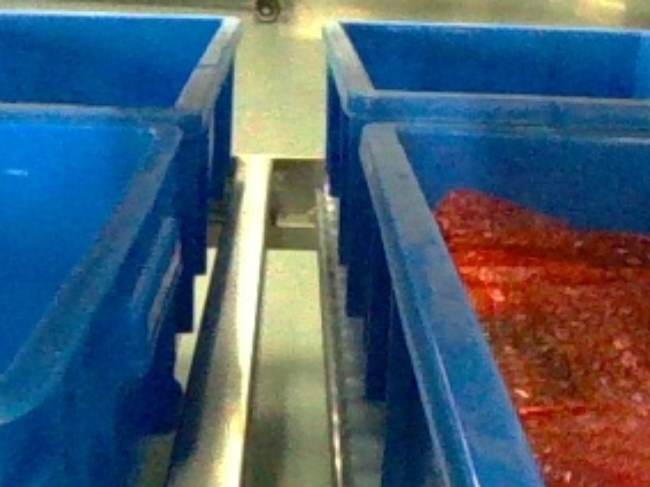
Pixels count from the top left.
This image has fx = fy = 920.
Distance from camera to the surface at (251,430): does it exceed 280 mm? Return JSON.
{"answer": true}

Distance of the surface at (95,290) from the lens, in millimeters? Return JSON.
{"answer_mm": 292}

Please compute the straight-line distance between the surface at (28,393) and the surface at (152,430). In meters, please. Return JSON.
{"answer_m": 0.27}

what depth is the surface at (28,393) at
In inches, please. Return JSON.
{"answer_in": 9}

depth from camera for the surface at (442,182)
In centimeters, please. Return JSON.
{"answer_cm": 52}

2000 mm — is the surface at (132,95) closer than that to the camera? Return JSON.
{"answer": true}

